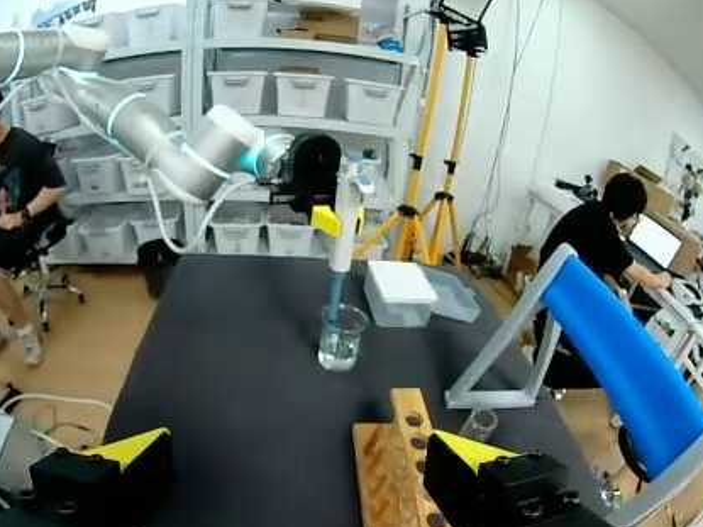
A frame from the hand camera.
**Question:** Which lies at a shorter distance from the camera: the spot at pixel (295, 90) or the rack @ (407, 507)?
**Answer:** the rack @ (407, 507)

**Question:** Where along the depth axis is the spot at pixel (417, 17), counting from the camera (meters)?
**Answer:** approx. 1.880 meters

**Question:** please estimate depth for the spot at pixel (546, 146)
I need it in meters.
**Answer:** approx. 2.452 meters

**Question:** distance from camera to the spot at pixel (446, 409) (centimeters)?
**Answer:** approx. 48.1 centimeters

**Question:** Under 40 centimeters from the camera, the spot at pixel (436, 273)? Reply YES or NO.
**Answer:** NO

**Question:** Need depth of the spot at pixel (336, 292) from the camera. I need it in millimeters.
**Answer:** approx. 462 millimeters

